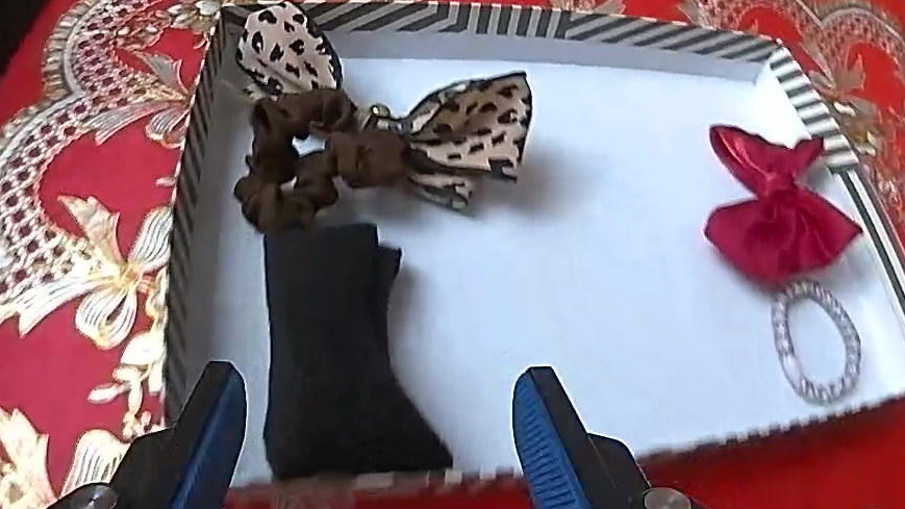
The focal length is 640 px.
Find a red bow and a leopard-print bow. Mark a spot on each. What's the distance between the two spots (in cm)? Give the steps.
Red bow: pixel (775, 236), depth ≈ 25.5 cm
Leopard-print bow: pixel (462, 132), depth ≈ 27.1 cm
Gap across the image ≈ 15.3 cm
Depth gap = 27.1 − 25.5 = 1.6 cm
Straight-line distance = √(gap across the image² + depth gap²) = √(15.3² + 1.6²) = 15.4 cm
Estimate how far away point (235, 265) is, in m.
0.25
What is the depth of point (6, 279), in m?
0.24
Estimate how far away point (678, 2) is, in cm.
36.9
